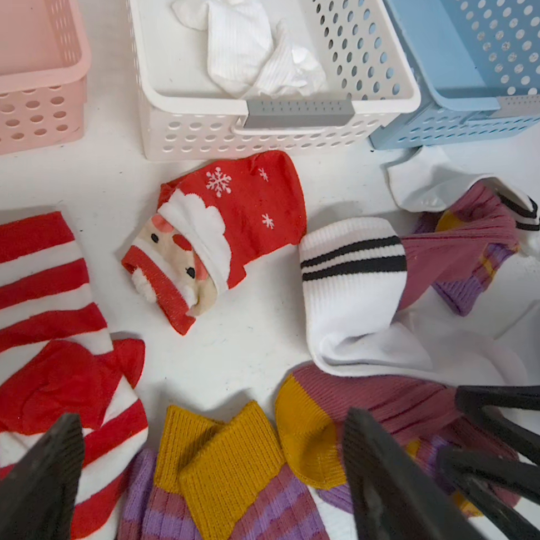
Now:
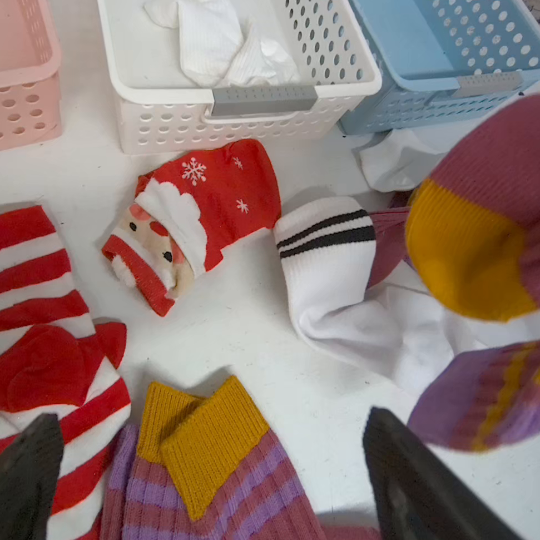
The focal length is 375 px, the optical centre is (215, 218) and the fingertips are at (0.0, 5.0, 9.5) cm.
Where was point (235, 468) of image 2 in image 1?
[253, 500]
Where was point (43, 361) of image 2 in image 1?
[60, 380]
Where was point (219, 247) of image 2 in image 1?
[242, 263]
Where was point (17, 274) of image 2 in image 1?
[34, 284]
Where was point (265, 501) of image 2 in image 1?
[284, 536]
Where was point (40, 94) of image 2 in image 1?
[65, 96]
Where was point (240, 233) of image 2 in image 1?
[265, 249]
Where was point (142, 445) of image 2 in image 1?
[160, 474]
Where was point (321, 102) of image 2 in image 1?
[356, 117]
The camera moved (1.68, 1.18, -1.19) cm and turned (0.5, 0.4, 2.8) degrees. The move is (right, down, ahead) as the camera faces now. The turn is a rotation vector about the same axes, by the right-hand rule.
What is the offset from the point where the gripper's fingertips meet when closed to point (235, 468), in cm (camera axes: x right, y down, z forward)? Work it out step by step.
Same point in image 1: (253, 500)
Lens distortion: small
Corrected for the turn = (253, 500) rotated by (-0.5, -0.4, -2.8) degrees = (264, 503)
Shift in y = 503 - 468 = 35 px
Pixels from centre = 503 - 218 = 285 px
Depth = (focal length * move down - pixels from centre * move ahead) / shift = (375 * 1.18 - 285 * (-1.19)) / 35 = (442.5 - (-339.15)) / 35 = 781.65 / 35 = 22.3 cm
Right of the camera ~ 1.2 cm
Down from the camera ~ 13.9 cm
From the fingertips = (right, down, depth) - fingertips = (1.2, 13.9, 22.3) - (0.0, 5.0, 9.5) = (1.2, 8.9, 12.8) cm
Between the fingers? no
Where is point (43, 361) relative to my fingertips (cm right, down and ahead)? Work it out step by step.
Same point in image 1: (60, 380)
Lens distortion: small
Corrected for the turn = (60, 380) rotated by (-0.5, -0.4, -2.8) degrees = (65, 392)
Shift in y = 392 - 361 = 31 px
Pixels from centre = 392 - 218 = 174 px
Depth = (focal length * move down - pixels from centre * move ahead) / shift = (375 * 1.18 - 174 * (-1.19)) / 31 = (442.5 - (-207.06)) / 31 = 649.56 / 31 = 21.0 cm
Right of the camera ~ -9.6 cm
Down from the camera ~ 7.4 cm
From the fingertips = (right, down, depth) - fingertips = (-9.6, 7.4, 21.0) - (0.0, 5.0, 9.5) = (-9.6, 2.4, 11.5) cm
Between the fingers? no
